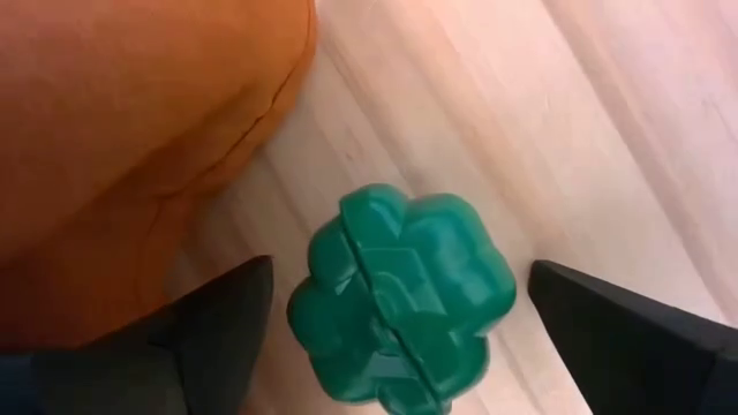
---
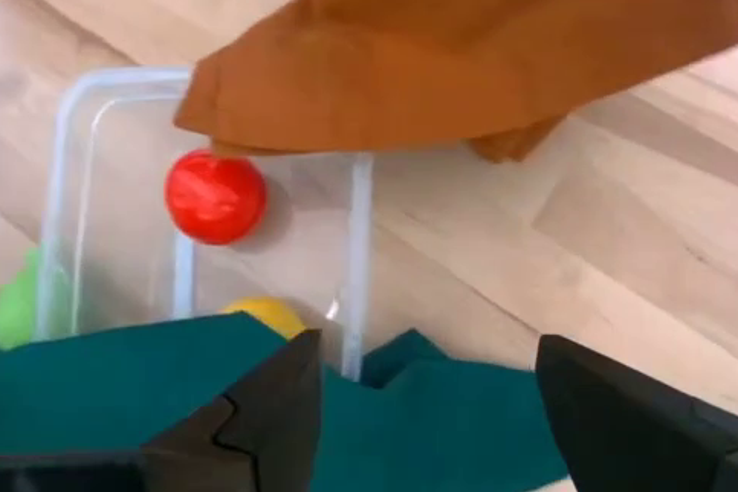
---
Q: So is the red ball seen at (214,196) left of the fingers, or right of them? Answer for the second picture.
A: left
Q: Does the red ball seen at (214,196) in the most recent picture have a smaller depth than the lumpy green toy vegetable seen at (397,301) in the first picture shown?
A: No
